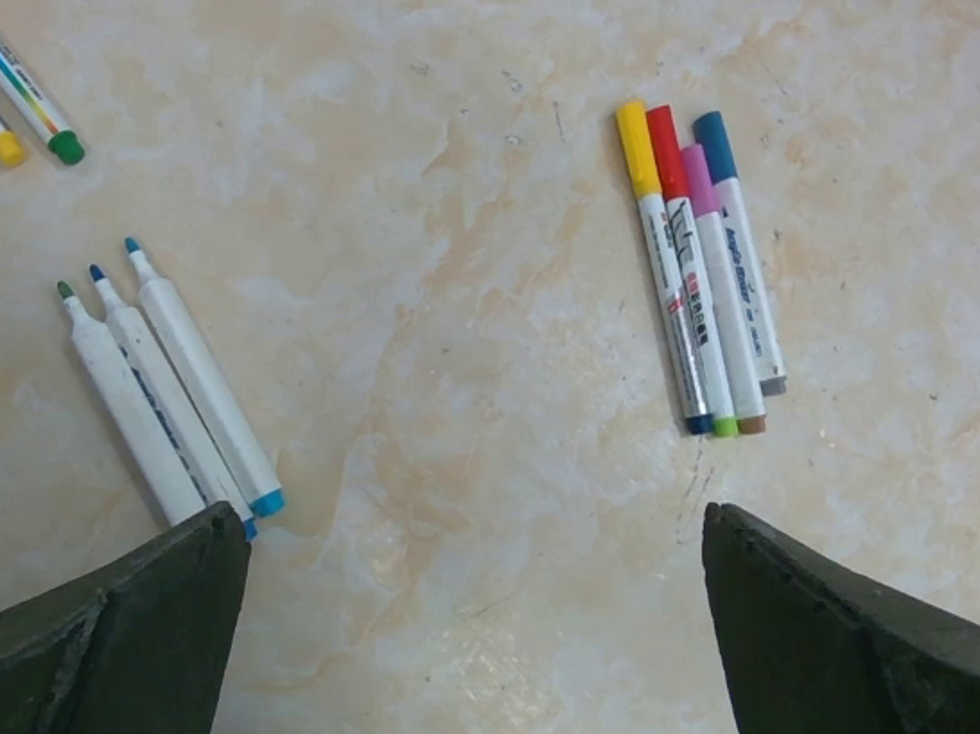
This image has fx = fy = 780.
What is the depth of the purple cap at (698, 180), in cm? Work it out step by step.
Actual span: about 2.9 cm
Endpoints: (688, 147), (708, 213)
Span in the image = sqrt((708 - 688)^2 + (213 - 147)^2) = 69 px
Depth = focal length * actual span / span in the image = 780 * 2.9 / 69 = 32.8 cm
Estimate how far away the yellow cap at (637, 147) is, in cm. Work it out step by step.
Actual span: about 3.8 cm
Endpoints: (628, 103), (647, 194)
Span in the image = sqrt((647 - 628)^2 + (194 - 103)^2) = 93 px
Depth = focal length * actual span / span in the image = 780 * 3.8 / 93 = 31.9 cm
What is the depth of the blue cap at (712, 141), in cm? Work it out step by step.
Actual span: about 2.9 cm
Endpoints: (705, 115), (723, 179)
Span in the image = sqrt((723 - 705)^2 + (179 - 115)^2) = 66 px
Depth = focal length * actual span / span in the image = 780 * 2.9 / 66 = 34.3 cm
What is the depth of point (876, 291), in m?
0.34
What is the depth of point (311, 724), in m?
0.28
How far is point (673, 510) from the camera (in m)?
0.31
